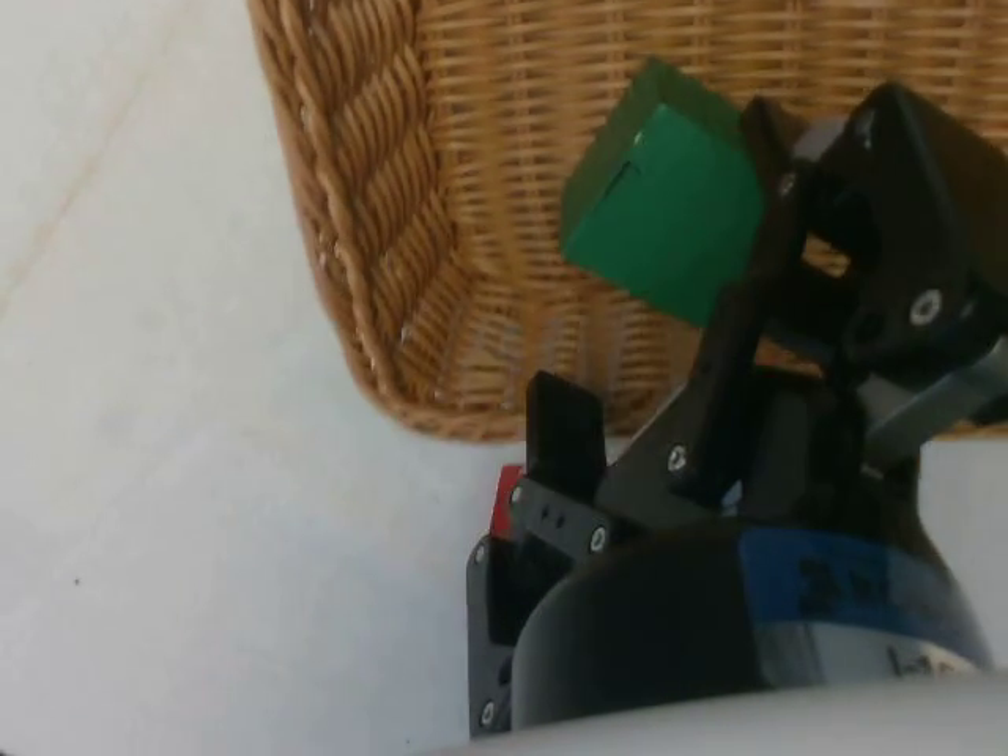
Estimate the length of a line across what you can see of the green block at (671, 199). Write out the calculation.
Real span ≈ 6.1 cm
Opposite edges: (617, 285), (731, 106)
Span in the image = √((731 − 617)² + (285 − 106)²) = 212 px
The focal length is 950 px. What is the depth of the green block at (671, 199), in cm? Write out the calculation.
Distance = focal length × real span / span in the image = 950 × 6.1 / 212 = 27.3 cm
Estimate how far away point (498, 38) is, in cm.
29.1
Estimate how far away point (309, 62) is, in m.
0.252
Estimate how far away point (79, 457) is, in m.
0.419
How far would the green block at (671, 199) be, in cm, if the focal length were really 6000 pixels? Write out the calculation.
Distance = focal length × real span / span in the image = 6000 × 6.1 / 212 = 172.6 cm
